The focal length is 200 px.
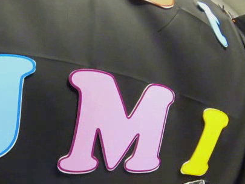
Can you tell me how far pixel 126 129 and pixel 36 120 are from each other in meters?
0.26

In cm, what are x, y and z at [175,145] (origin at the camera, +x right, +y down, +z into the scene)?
(20.6, 19.2, 67.3)

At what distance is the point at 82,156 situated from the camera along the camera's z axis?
0.49 meters

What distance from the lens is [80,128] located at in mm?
490

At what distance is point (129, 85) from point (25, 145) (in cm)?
34.4

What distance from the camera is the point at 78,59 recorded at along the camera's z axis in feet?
1.65

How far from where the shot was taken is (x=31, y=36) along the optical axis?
0.44 m

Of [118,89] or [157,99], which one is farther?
[157,99]

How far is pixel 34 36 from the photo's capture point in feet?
1.47

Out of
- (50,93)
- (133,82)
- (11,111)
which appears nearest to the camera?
(11,111)

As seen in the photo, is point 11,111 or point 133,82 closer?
point 11,111

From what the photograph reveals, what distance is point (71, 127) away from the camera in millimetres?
479

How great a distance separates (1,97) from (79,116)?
0.20 m

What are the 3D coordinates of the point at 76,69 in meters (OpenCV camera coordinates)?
(-0.114, -0.064, 0.496)

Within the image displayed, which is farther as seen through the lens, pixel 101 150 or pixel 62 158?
pixel 101 150

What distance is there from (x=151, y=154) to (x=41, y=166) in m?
0.35

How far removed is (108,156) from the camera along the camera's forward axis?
0.53 metres

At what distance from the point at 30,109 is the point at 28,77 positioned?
0.294 feet

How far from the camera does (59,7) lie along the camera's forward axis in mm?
494

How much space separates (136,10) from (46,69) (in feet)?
1.37

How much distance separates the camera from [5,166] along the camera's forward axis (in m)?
0.39

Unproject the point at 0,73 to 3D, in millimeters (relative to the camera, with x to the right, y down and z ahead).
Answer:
(-274, -60, 392)

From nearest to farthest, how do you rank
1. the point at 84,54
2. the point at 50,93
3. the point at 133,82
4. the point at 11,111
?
1. the point at 11,111
2. the point at 50,93
3. the point at 84,54
4. the point at 133,82
